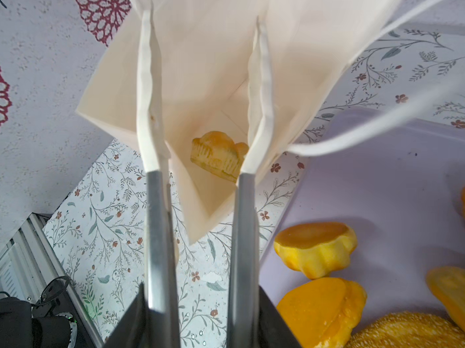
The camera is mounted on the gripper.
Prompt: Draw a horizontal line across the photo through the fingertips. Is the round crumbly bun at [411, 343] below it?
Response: Yes.

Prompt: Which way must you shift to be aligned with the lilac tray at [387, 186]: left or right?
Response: Right.

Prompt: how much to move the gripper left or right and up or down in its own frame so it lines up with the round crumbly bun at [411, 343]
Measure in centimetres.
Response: 19 centimetres to the right / 14 centimetres down.

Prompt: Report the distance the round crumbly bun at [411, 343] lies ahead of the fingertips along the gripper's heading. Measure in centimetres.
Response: 5 centimetres.

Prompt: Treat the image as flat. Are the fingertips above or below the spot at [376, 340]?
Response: Above.

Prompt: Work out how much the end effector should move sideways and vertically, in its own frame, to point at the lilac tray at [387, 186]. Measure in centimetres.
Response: 25 centimetres to the right / 7 centimetres down.

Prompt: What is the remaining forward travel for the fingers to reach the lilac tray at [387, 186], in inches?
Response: 8 inches.

